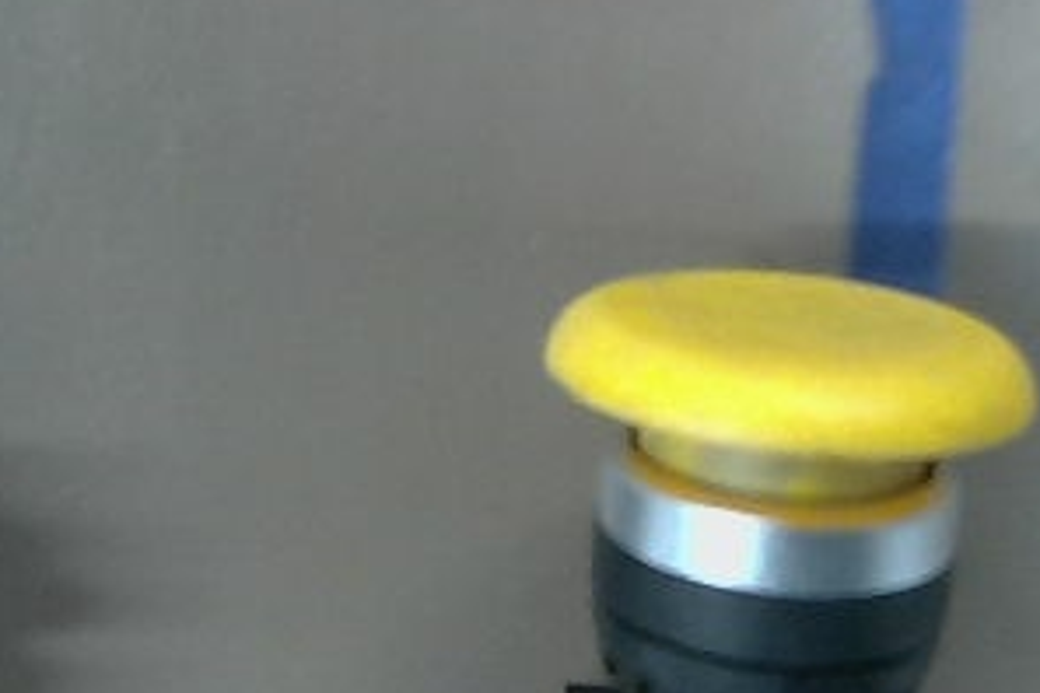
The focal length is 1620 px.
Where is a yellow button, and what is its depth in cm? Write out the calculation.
Location: (719, 362)
Endpoints: (555, 375), (1024, 360)
Apparent size = sqrt((1024 - 555)^2 + (375 - 360)^2) = 469 px
Physical size ≈ 4.3 cm
Depth = focal length * physical size / apparent size = 1620 * 4.3 / 469 = 14.9 cm
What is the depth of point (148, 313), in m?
0.19
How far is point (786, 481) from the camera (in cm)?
13.8
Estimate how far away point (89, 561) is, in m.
0.19
